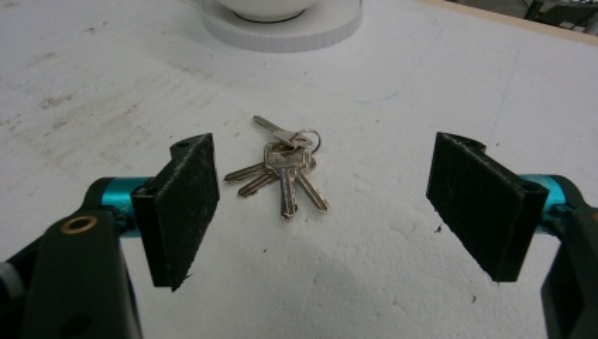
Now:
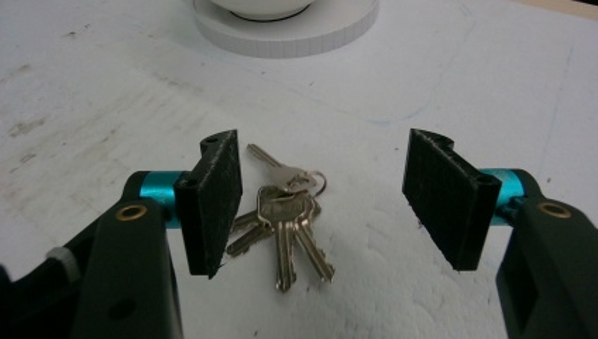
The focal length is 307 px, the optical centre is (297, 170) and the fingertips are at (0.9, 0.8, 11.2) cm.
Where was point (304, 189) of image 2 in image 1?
[302, 146]
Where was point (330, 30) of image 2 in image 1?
[322, 30]
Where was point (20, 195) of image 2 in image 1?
[55, 153]
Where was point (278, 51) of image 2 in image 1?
[277, 46]
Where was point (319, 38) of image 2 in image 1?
[312, 37]
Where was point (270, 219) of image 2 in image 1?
[275, 167]
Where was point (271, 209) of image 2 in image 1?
[276, 160]
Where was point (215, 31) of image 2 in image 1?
[222, 29]
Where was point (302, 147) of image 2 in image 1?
[299, 118]
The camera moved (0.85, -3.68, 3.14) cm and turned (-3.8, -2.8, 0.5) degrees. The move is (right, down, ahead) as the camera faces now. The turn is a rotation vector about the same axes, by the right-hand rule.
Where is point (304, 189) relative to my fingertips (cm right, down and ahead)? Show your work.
Match in image 1: (302, 146)
Lens distortion: small
Without the rotation = (302, 146) rotated by (3.8, 2.8, -0.5) degrees = (317, 125)
Disparity in y = 125 − 189 = -64 px
Pixels from centre = 125 − 170 = -45 px
Depth = (focal length × move down − pixels from centre × move ahead) ÷ disparity = (307 × (-3.68) − (-45) × 3.14) ÷ (-64) = (-1129.76 − (-141.3)) ÷ (-64) = -988.46 ÷ (-64) = 15.4 cm
Right of the camera = (x − centre x) × depth ÷ focal length = (304 − 297) × 15.4 ÷ 307 = 0.4 cm
Down from the camera = (y − centre y) × depth ÷ focal length = (189 − 170) × 15.4 ÷ 307 = 1.0 cm
From the fingertips = (right, down, depth) − fingertips = (0.4, 1.0, 15.4) − (0.9, 0.8, 11.2) = (-0.5, 0.2, 4.2) cm
Would closing now pinch that exact spot? no
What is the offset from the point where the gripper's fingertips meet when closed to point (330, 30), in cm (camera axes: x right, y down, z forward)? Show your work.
Match in image 1: (322, 30)
Lens distortion: small
Without the rotation = (322, 30) rotated by (3.8, 2.8, -0.5) degrees = (337, 3)
Disparity in y = 3 − 30 = -27 px
Pixels from centre = 3 − 170 = -167 px
Depth = (focal length × move down − pixels from centre × move ahead) ÷ disparity = (307 × (-3.68) − (-167) × 3.14) ÷ (-27) = (-1129.76 − (-524.38)) ÷ (-27) = -605.38 ÷ (-27) = 22.4 cm
Right of the camera = (x − centre x) × depth ÷ focal length = (330 − 297) × 22.4 ÷ 307 = 2.4 cm
Down from the camera = (y − centre y) × depth ÷ focal length = (30 − 170) × 22.4 ÷ 307 = -10.2 cm
From the fingertips = (right, down, depth) − fingertips = (2.4, -10.2, 22.4) − (0.9, 0.8, 11.2) = (1.5, -11.0, 11.2) cm
Would closing now pinch that exact spot? no
